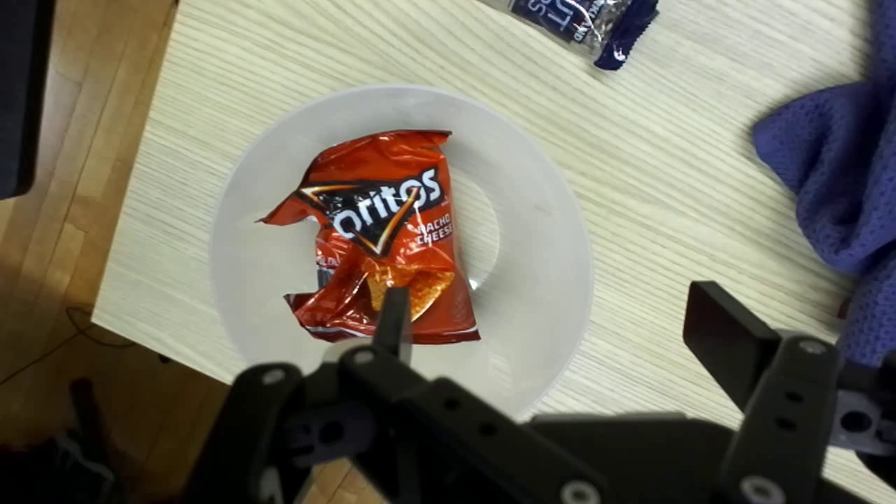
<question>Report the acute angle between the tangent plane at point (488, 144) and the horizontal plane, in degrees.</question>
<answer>66°</answer>
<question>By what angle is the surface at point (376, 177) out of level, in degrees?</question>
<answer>39°</answer>
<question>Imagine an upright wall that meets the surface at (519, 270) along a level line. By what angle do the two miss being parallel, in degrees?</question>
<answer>48°</answer>
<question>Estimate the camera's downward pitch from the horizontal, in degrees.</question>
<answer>72°</answer>
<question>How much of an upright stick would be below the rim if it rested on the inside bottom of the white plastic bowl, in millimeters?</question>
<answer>86 millimetres</answer>
